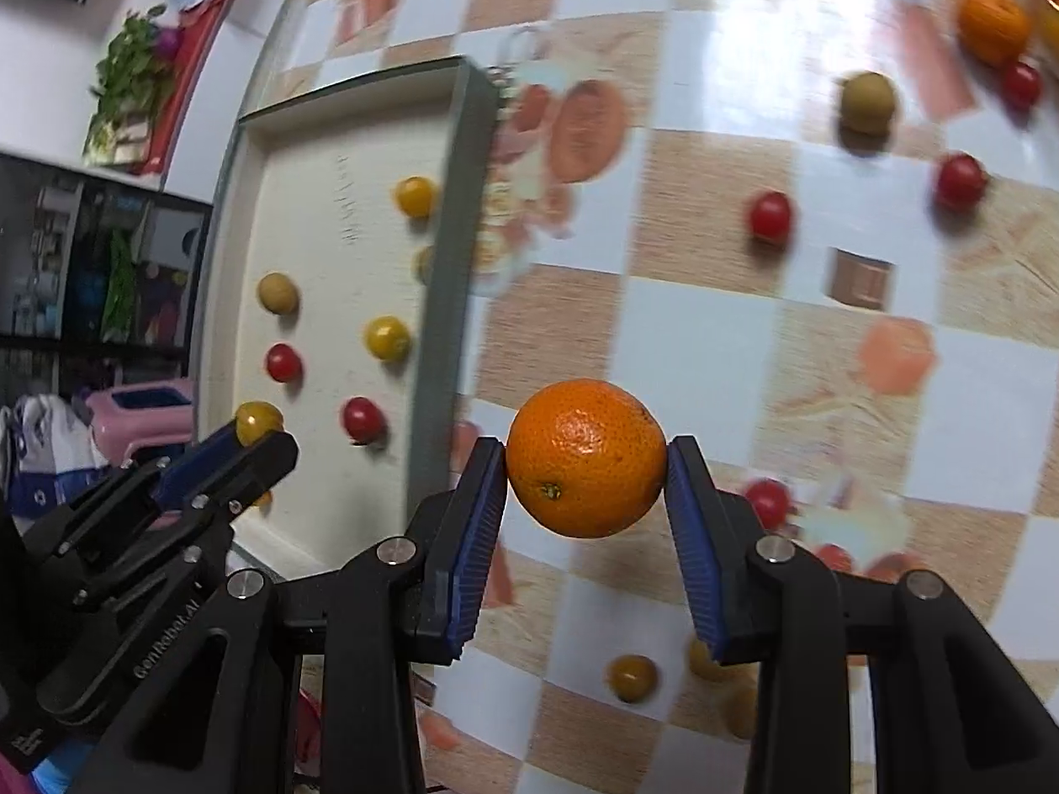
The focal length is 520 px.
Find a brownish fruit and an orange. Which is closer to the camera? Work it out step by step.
Brownish fruit: pixel (866, 103), depth ≈ 16.0 cm
Orange: pixel (586, 457), depth ≈ 10.5 cm
Compare the depths: 10.5 < 16.0
Answer: orange
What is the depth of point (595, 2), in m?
0.231
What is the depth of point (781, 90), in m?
0.193
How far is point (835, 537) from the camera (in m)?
0.171
